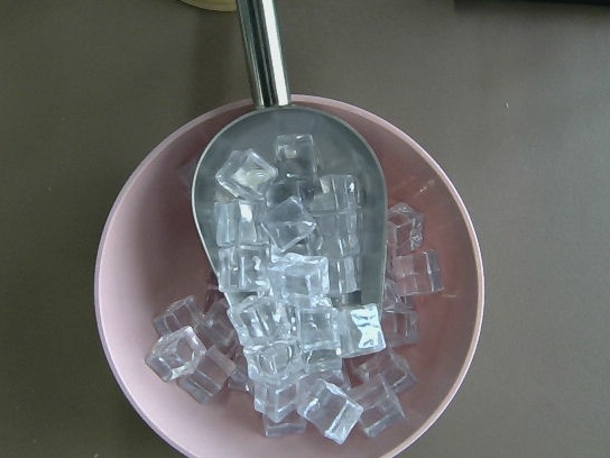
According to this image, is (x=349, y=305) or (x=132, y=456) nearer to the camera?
(x=349, y=305)

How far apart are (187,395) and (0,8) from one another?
30.7 cm

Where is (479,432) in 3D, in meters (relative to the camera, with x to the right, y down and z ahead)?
(0.118, 0.138, 0.353)

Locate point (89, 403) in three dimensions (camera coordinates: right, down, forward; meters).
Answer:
(-0.152, 0.123, 0.358)

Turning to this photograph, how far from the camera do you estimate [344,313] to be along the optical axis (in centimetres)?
26.4

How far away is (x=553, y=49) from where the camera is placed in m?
0.362

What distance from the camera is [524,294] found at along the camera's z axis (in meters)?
0.356

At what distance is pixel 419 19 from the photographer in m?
0.365

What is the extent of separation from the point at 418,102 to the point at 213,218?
176mm

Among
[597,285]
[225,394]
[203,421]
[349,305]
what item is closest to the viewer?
[349,305]

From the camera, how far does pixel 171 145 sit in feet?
0.878

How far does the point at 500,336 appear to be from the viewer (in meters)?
0.355

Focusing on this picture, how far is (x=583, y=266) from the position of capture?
35.6 centimetres

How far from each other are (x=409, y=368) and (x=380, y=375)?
2.3 cm

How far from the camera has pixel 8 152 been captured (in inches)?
14.41

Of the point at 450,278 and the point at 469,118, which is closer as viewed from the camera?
the point at 450,278

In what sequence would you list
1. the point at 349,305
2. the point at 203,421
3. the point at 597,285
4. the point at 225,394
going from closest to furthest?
the point at 349,305 → the point at 203,421 → the point at 225,394 → the point at 597,285

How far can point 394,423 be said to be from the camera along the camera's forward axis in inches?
10.90

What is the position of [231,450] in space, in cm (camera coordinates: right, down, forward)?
(-4.0, 12.0, 27.8)

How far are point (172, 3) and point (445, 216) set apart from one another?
244mm

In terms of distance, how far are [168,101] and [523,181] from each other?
0.826 feet

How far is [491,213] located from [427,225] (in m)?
0.078

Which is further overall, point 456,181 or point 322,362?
point 456,181
